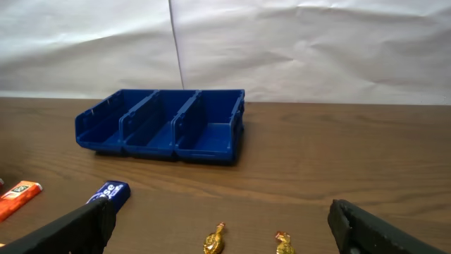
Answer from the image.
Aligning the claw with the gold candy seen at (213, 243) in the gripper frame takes 0.5 inches left and 6.3 inches down.
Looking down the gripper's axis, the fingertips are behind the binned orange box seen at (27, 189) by 7.4 inches.
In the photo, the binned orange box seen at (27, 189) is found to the left of the gripper.
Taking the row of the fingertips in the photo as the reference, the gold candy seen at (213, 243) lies below it.
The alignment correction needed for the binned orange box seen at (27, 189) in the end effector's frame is 12.2 inches left and 6.9 inches down.
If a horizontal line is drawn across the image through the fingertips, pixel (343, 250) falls below it.
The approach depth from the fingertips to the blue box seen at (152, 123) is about 13.7 inches.
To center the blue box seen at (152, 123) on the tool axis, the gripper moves 6.1 inches left and 5.6 inches down.
